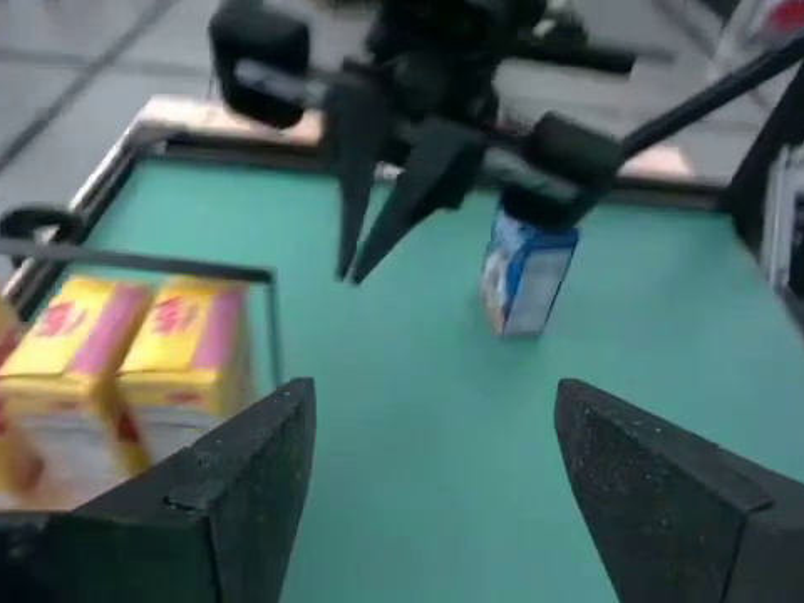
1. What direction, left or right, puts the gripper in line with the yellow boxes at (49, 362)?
Easy: left.
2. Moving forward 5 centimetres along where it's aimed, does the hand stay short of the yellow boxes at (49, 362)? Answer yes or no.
Yes.
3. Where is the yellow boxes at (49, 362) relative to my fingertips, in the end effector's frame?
Go 15.6 centimetres left, 4.6 centimetres down and 11.2 centimetres forward.
